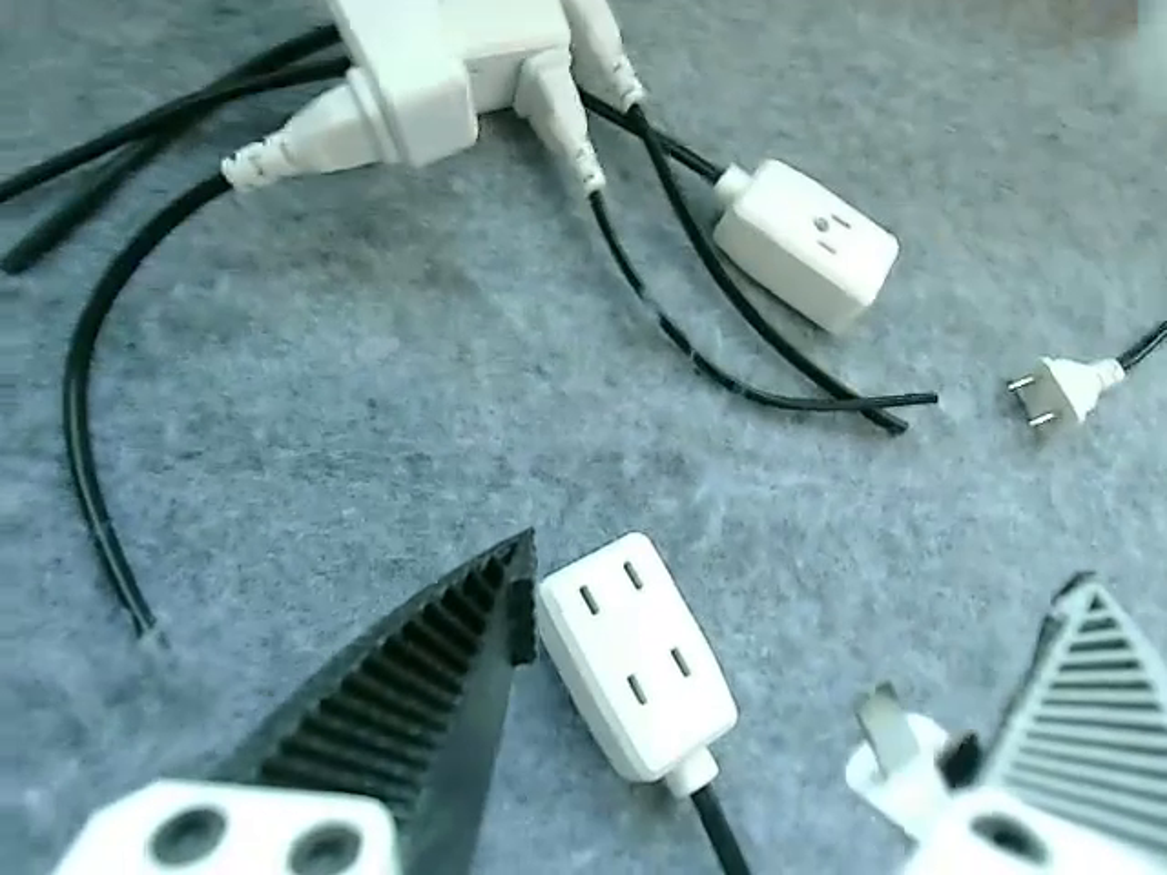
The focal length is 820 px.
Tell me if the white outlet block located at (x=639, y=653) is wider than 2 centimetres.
Yes
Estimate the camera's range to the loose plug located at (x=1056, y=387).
I'd say 25.4 centimetres.
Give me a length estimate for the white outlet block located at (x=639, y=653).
5.6 centimetres end to end.
